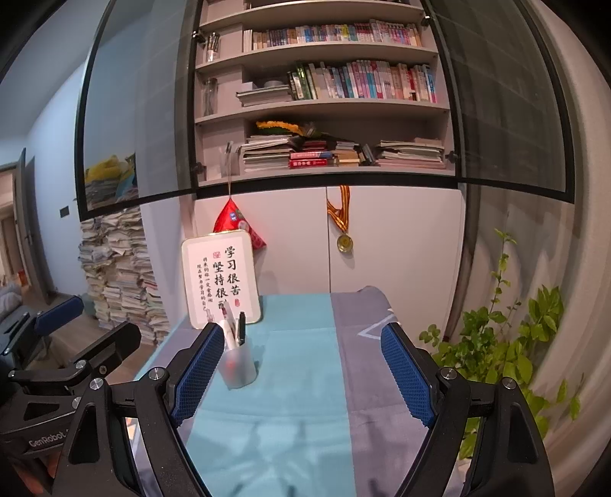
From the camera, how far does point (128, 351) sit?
10.1cm

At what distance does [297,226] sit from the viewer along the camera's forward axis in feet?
2.719

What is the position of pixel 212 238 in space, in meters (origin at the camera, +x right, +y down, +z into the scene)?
(-0.238, -0.059, 0.580)

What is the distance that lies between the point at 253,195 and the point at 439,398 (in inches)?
32.42

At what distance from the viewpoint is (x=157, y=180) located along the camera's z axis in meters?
0.751

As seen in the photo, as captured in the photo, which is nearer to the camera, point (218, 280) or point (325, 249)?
point (218, 280)

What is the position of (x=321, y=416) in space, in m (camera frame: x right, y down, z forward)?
(0.029, 0.245, 0.312)

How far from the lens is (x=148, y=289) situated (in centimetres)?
106.0

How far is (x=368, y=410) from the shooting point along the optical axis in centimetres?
31.1

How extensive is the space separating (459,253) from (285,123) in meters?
0.851

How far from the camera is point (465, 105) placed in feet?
1.889

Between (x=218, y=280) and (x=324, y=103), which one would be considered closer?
(x=218, y=280)

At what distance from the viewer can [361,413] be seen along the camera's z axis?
12.14 inches

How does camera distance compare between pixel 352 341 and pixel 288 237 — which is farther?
pixel 288 237

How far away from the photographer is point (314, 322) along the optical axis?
571 mm

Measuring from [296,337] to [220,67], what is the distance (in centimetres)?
105.9

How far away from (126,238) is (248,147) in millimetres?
795

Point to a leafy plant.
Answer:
(508, 344)

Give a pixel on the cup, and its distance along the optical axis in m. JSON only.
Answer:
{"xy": [240, 365], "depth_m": 0.363}
